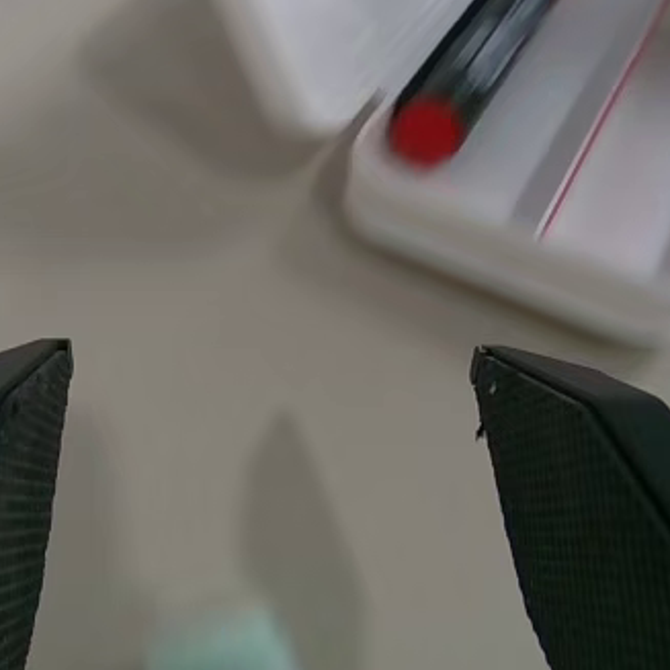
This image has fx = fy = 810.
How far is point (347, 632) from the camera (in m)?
0.125
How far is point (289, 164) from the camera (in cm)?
19.7
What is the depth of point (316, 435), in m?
0.153
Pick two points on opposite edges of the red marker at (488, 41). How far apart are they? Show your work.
Real size ≈ 1.5 cm
Endpoints: (468, 25), (514, 62)
Size in the image = sqrt((514 - 468)^2 + (62 - 25)^2) = 59 px
